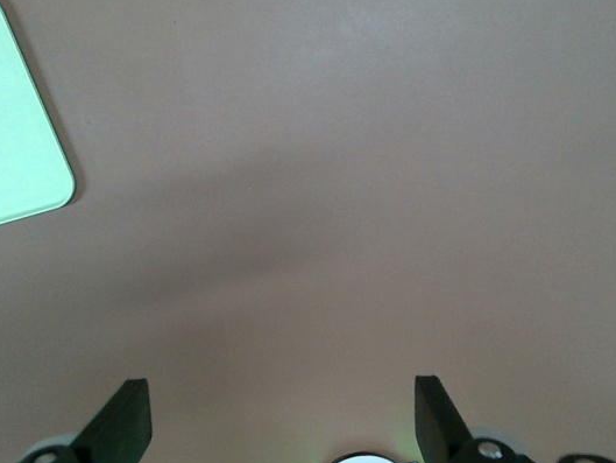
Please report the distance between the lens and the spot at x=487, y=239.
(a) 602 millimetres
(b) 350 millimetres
a
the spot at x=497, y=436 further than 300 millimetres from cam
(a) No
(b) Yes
b
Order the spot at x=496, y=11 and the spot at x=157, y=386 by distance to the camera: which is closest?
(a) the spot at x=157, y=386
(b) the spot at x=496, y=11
b
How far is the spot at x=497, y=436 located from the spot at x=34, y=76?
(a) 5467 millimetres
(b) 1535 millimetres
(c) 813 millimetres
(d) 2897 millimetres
c
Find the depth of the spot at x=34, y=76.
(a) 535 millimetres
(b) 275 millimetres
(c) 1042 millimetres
a
